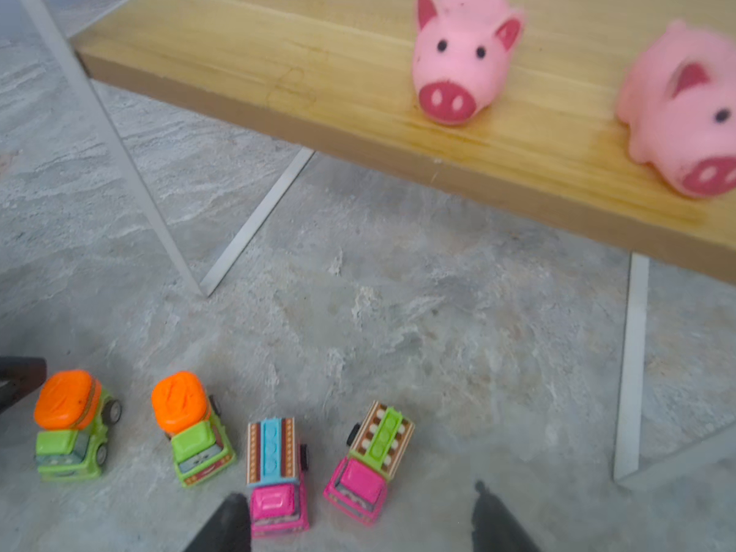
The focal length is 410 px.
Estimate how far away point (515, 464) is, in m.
0.23
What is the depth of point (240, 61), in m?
0.16
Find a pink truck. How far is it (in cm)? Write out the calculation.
Position in the image: (276, 469)
Endpoints: (247, 478), (304, 477)
Apparent size = √((304 − 247)² + (478 − 477)²) = 57 px
Real size ≈ 2.8 cm
Depth = focal length × real size ÷ apparent size = 410 × 2.8 ÷ 57 = 20.1 cm
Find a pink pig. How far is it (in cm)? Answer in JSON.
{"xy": [695, 104], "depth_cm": 10.4}
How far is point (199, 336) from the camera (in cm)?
27.8
